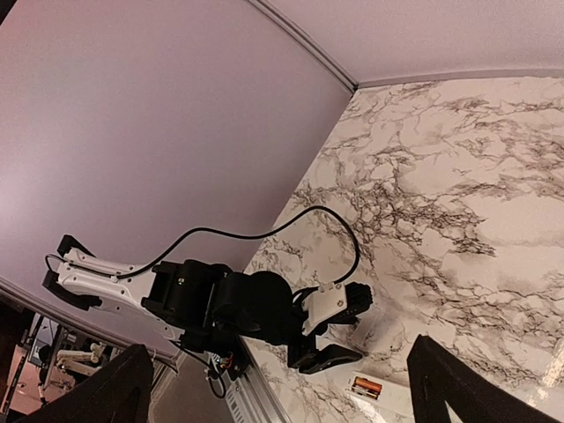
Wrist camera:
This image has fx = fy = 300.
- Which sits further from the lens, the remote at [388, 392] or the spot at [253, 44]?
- The spot at [253, 44]
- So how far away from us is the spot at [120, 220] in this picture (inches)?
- 27.6in
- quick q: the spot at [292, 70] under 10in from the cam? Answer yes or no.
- No
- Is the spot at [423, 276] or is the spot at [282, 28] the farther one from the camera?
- The spot at [282, 28]
